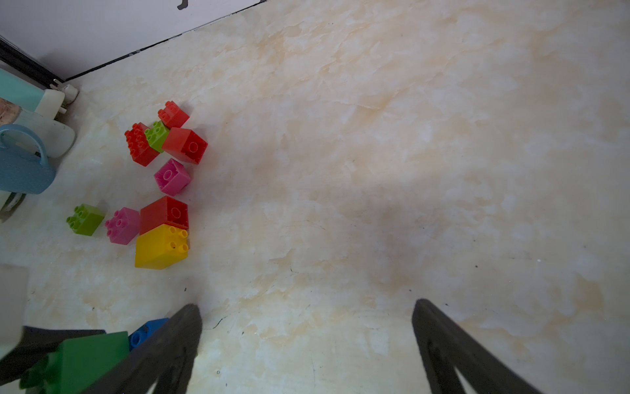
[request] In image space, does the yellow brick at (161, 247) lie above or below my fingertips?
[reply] above
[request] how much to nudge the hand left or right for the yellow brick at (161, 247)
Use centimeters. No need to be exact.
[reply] left 15 centimeters
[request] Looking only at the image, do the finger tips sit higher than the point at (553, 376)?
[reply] yes
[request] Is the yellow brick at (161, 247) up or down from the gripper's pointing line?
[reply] down
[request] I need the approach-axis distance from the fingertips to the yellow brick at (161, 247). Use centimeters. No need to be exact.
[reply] 12 centimeters
